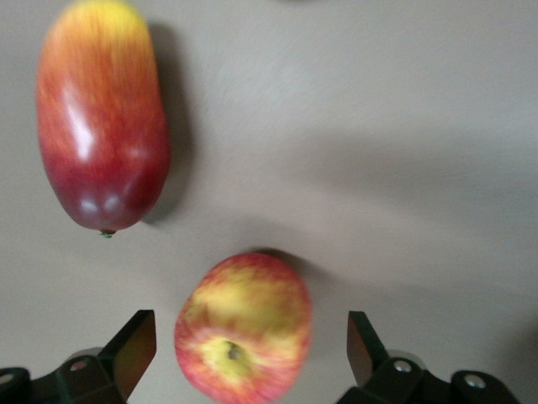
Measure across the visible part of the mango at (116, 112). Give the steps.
True span: about 6.0 cm
Endpoints: (38, 126), (162, 104)
Span in pixels = sqrt((162 - 38)^2 + (126 - 104)^2) = 126 px
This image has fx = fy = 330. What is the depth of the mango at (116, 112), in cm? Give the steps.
Distance = focal length * true span / span in pixels = 330 * 6.0 / 126 = 15.7 cm
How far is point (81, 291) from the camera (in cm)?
25.4
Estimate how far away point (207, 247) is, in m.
0.219
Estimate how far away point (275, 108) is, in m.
0.187
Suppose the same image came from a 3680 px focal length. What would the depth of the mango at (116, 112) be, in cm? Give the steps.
Distance = focal length * true span / span in pixels = 3680 * 6.0 / 126 = 175.2 cm
